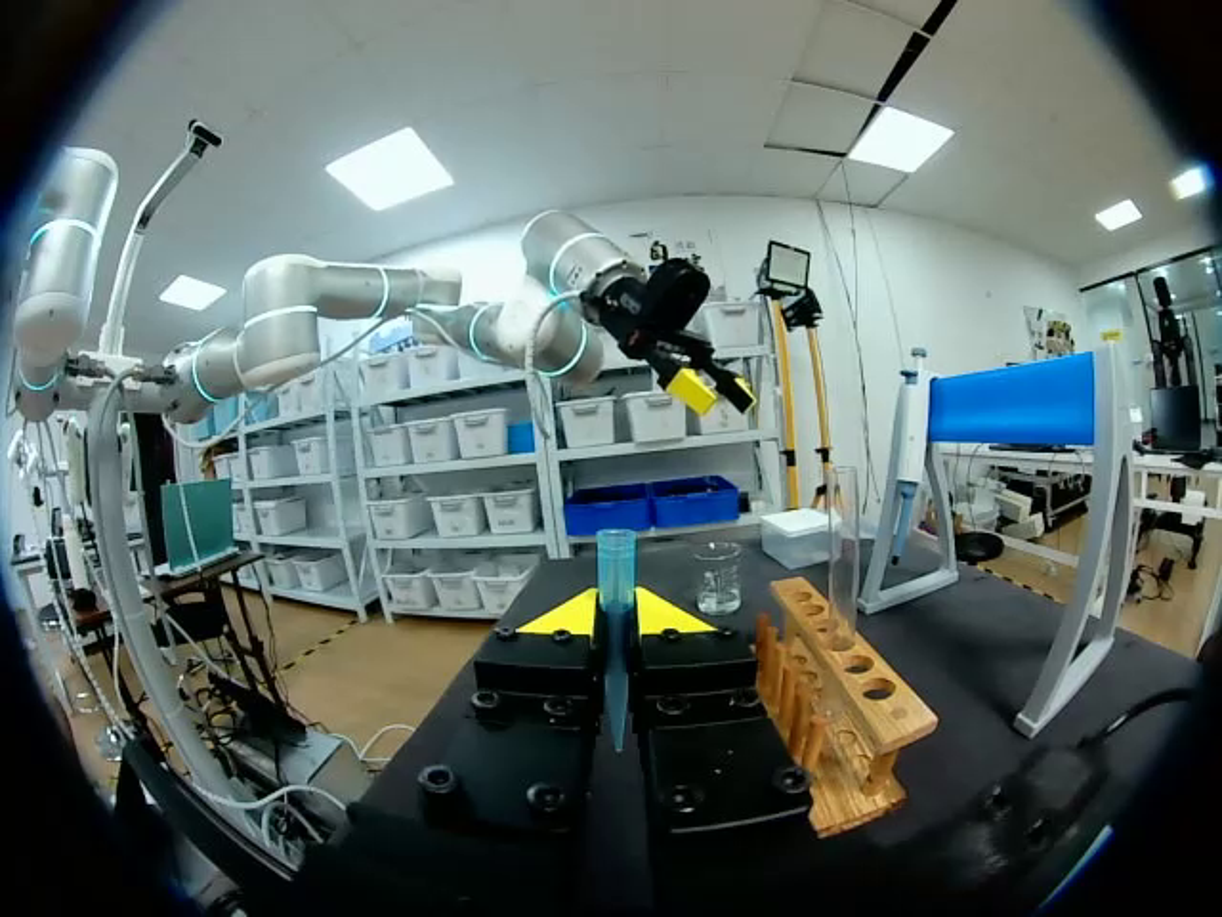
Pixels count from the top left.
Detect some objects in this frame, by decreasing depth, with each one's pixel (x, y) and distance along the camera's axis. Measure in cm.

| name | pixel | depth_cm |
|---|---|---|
| white box | [317, 572] | 214.8 |
| white box | [390, 444] | 206.4 |
| white box | [411, 516] | 205.8 |
| white box | [506, 511] | 203.8 |
| white box | [428, 365] | 203.7 |
| white box | [459, 514] | 202.5 |
| blue plastic bin | [520, 434] | 201.5 |
| white box | [312, 453] | 200.9 |
| white box | [430, 440] | 200.6 |
| white box | [407, 585] | 199.1 |
| white box | [587, 423] | 197.0 |
| white box | [480, 434] | 194.3 |
| white box | [726, 325] | 189.5 |
| blue plastic bin | [589, 511] | 188.8 |
| blue plastic bin | [705, 499] | 185.6 |
| white box | [652, 415] | 185.1 |
| white box | [799, 537] | 58.1 |
| wooden test tube rack | [839, 707] | 17.6 |

